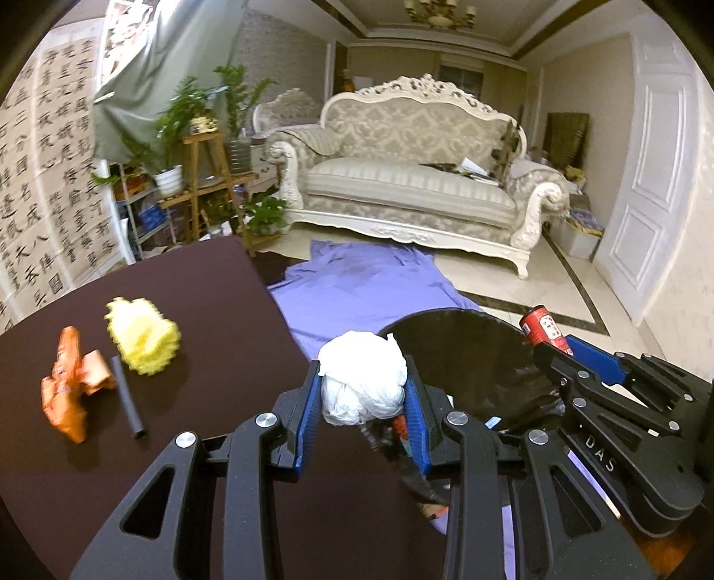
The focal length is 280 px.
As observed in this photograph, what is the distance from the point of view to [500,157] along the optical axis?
1555mm

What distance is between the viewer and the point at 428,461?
61 mm

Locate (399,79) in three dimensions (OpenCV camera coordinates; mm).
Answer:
(335, -1705, 1721)

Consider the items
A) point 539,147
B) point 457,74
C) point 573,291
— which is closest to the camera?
point 573,291

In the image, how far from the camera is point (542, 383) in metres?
0.289

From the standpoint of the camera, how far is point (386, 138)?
1.823 m

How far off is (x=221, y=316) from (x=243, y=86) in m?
1.456

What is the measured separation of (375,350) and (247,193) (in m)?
2.466

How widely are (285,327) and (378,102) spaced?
217.8 centimetres

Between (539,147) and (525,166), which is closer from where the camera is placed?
(525,166)

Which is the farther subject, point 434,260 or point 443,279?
point 434,260

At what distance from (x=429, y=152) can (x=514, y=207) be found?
0.814 metres

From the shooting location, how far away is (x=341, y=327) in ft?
3.606

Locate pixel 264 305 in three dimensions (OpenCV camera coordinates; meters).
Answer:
(-0.089, 0.015, 0.255)

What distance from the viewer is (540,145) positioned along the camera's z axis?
305.5 cm

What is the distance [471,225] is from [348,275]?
75.0 centimetres

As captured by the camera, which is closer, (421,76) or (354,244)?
(354,244)

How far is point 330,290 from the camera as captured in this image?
129.8 centimetres

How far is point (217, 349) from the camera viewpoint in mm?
206

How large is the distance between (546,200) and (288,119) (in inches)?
114.02

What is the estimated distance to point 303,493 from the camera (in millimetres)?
123

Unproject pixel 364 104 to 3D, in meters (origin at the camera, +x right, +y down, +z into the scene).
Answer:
(0.053, -1.459, 1.804)

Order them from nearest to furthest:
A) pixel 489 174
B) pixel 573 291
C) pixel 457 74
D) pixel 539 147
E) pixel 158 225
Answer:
pixel 158 225 < pixel 573 291 < pixel 489 174 < pixel 539 147 < pixel 457 74
